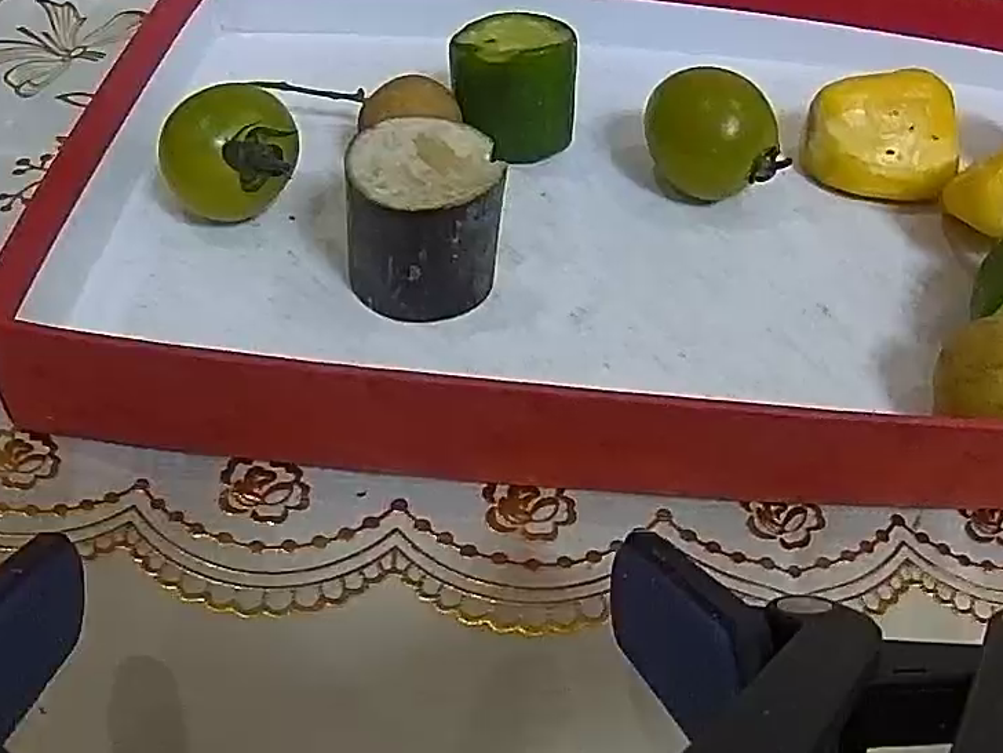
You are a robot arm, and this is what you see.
the green round fruit seen at (223, 141) width (real)	33 millimeters
depth at the green round fruit seen at (223, 141)	240 millimeters
the red-rimmed white tray seen at (744, 346) ↔ the green round fruit seen at (223, 141) distance	130 millimeters
